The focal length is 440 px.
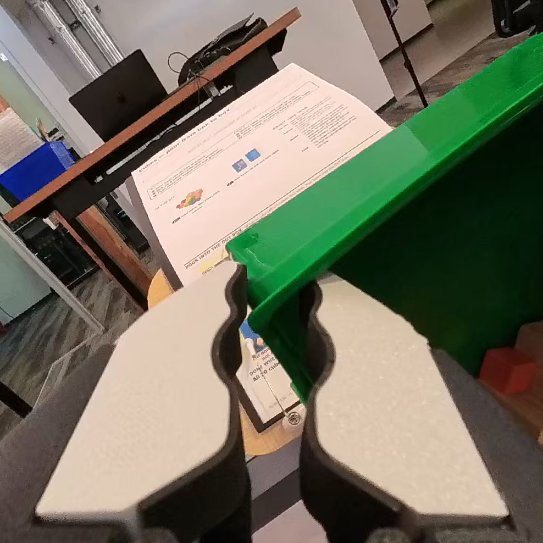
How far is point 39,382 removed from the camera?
3.942m

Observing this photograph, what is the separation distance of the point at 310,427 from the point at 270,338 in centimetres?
5.8

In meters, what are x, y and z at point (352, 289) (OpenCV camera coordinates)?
(0.020, 0.005, 0.112)

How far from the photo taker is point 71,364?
12.691 ft

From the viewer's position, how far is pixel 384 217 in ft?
0.402

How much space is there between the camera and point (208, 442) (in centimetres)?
7.1

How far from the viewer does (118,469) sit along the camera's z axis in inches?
2.62

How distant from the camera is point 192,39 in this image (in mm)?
4230

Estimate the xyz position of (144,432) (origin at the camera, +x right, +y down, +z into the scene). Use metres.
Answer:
(-0.021, 0.028, 0.073)

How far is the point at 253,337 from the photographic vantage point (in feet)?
1.466

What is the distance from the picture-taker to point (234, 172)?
54.0cm

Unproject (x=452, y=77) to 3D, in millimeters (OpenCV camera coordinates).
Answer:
(1763, -1858, 4473)

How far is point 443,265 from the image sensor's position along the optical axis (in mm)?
231
